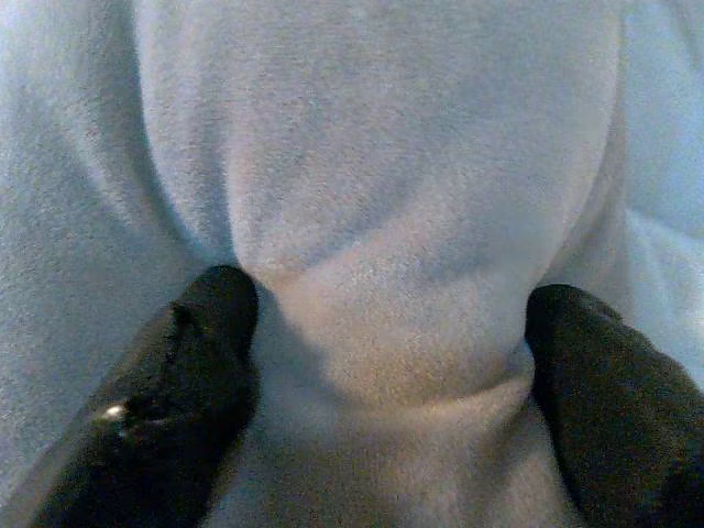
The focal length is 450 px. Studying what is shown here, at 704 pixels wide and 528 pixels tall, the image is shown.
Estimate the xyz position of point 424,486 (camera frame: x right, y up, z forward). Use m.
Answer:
(0.012, -0.036, 0.073)

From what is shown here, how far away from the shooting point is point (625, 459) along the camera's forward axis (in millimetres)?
65

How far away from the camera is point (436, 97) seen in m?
0.069

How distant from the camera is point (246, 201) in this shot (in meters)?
0.082

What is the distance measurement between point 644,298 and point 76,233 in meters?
0.127

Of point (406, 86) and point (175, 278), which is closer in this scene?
point (406, 86)

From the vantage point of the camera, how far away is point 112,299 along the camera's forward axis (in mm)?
86

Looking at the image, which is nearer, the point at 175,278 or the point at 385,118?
the point at 385,118

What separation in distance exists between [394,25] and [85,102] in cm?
5.8

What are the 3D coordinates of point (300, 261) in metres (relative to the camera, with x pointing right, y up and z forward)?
(-0.009, 0.000, 0.082)

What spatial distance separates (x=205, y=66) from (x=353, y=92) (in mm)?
27

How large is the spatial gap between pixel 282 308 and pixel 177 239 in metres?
0.026

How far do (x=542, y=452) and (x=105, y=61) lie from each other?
0.104 m

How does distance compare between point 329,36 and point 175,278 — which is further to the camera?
point 175,278

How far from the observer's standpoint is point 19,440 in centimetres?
7.9

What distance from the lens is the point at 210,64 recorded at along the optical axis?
76 mm

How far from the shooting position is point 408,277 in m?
0.074

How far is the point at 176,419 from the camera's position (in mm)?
61

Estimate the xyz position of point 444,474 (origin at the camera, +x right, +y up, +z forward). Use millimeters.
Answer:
(15, -35, 74)

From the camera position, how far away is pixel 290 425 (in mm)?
81

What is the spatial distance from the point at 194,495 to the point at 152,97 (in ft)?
0.221
